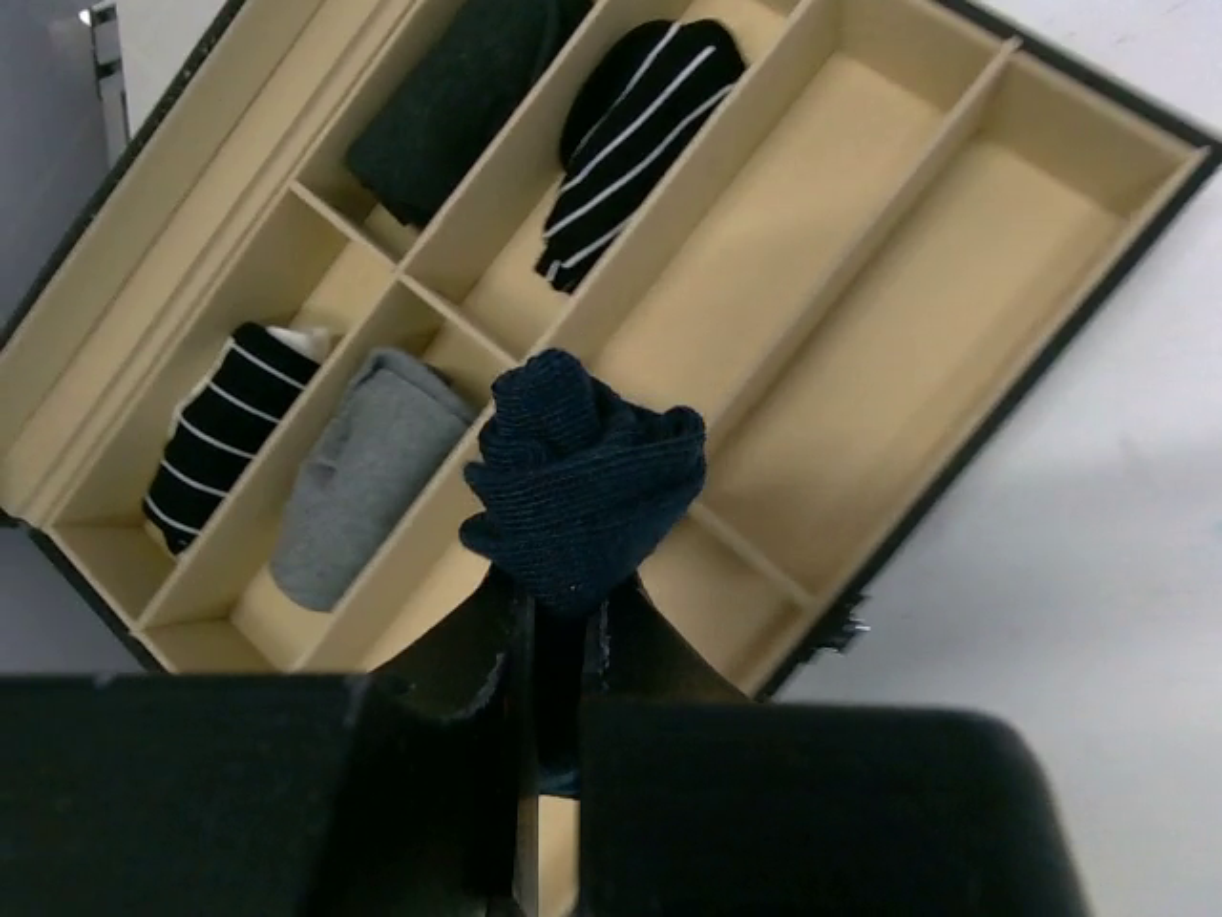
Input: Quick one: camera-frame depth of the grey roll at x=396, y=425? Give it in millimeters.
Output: 246 millimeters
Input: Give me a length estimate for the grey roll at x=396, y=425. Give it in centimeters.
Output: 9.4 centimeters
